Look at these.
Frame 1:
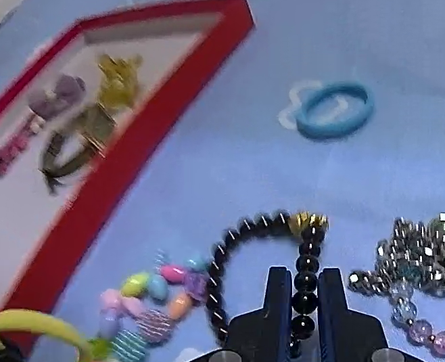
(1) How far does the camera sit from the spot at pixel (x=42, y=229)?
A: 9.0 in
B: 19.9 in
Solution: A
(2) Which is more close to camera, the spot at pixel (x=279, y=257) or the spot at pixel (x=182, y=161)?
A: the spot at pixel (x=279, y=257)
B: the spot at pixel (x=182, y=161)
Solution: A
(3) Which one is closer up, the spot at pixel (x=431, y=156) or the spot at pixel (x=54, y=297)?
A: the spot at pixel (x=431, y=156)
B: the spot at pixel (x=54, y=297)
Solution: A
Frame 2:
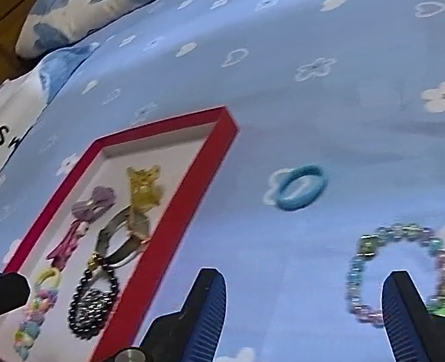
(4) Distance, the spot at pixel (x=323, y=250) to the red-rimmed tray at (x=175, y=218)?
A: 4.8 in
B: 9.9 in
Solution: A
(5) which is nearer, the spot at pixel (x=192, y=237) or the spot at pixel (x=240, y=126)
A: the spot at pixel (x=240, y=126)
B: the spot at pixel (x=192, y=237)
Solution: B
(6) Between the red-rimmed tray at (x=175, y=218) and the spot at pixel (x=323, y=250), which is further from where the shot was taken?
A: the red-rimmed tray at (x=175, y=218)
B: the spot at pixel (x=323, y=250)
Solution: A
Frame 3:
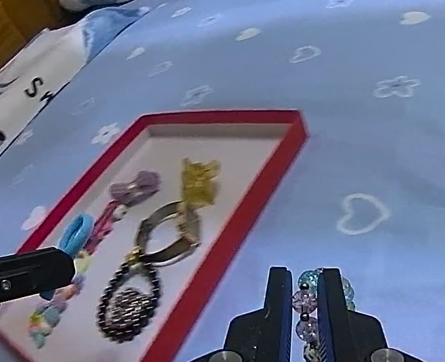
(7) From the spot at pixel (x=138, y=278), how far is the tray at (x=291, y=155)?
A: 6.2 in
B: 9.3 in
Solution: A
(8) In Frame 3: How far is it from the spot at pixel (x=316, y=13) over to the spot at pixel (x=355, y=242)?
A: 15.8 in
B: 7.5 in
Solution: A
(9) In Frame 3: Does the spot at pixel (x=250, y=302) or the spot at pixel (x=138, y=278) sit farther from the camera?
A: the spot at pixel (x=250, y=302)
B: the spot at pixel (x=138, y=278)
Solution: B
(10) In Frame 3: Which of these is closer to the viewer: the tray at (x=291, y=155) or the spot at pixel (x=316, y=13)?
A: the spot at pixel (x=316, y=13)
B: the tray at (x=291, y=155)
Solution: B
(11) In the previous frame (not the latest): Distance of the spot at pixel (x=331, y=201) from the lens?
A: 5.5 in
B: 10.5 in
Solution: B
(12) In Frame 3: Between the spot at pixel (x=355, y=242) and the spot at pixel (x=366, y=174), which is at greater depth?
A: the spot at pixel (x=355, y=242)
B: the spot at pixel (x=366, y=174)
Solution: B
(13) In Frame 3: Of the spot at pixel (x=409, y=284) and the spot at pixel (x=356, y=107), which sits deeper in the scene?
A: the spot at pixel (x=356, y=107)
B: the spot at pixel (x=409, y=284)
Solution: A
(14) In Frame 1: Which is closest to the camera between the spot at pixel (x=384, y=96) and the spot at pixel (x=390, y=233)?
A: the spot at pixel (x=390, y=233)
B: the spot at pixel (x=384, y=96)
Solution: A
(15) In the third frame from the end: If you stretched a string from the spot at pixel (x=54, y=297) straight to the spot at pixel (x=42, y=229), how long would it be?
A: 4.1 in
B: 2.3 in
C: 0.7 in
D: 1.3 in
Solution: B
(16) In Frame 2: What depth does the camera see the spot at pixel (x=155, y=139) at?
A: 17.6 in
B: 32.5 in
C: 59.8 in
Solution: A
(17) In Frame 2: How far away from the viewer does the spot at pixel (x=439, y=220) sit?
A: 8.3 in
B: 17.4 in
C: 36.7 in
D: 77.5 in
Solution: A
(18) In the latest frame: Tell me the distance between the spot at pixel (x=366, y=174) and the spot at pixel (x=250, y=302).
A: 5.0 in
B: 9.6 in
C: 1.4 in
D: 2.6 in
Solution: A
